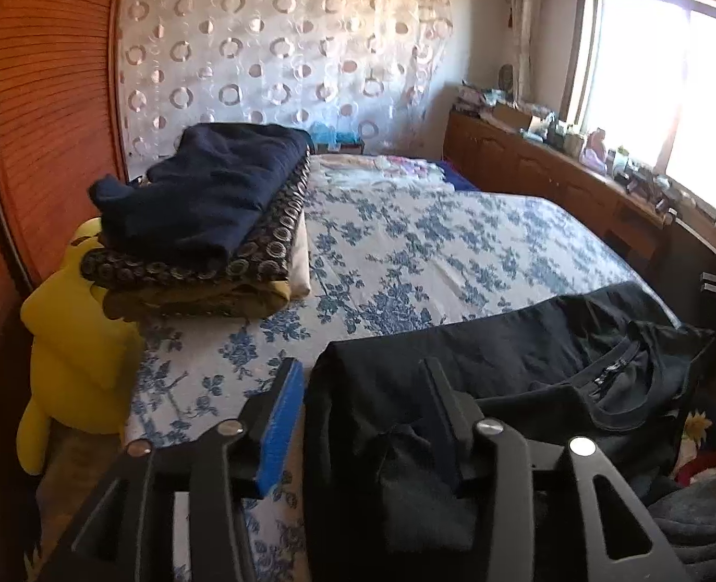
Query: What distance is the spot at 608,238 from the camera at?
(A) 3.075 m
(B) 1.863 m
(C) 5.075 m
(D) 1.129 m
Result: (D)
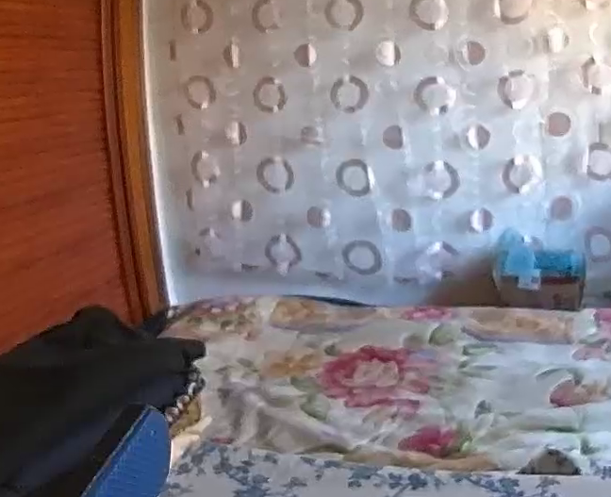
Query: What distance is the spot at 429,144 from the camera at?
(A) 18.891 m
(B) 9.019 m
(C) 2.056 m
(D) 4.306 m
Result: (C)
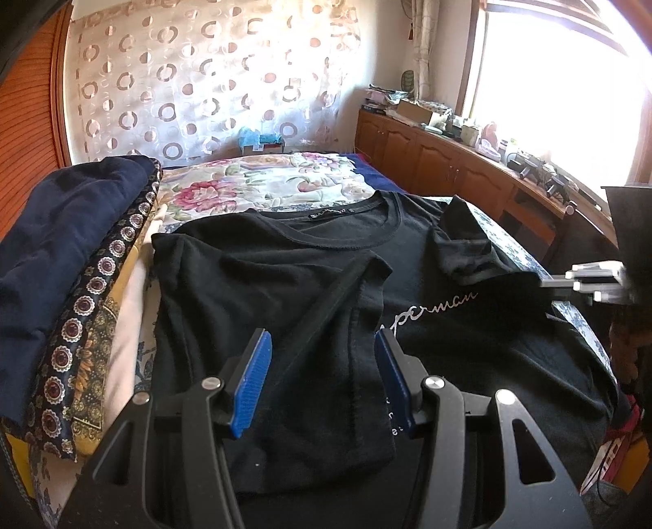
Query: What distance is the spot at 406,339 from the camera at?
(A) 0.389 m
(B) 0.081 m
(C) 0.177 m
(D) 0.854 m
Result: (C)
